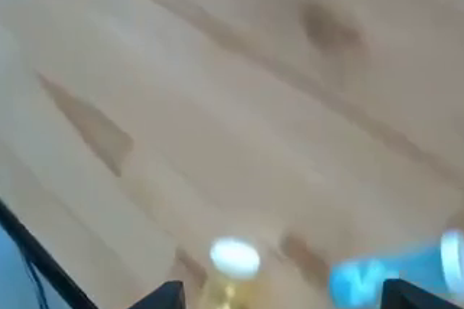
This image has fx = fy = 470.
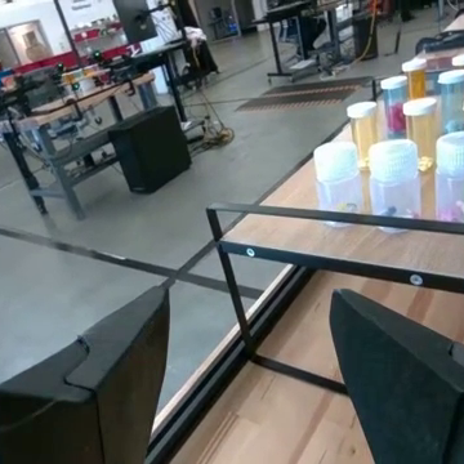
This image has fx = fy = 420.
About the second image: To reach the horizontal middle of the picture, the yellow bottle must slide left.
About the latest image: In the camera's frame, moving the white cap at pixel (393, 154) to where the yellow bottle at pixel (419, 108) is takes 5.0 cm to the right, 5.1 cm up and 6.7 cm forward.
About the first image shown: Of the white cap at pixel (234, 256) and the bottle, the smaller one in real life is the white cap.
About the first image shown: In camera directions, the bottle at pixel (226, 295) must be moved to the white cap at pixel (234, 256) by 0.6 cm to the right, 2.6 cm up and 2.4 cm back.
